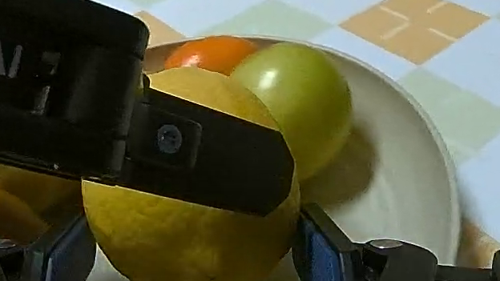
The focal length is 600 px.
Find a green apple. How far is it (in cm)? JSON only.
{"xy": [298, 98], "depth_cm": 18.6}
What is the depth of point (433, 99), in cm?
23.3
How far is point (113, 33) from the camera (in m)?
0.068
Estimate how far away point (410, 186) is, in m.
0.177
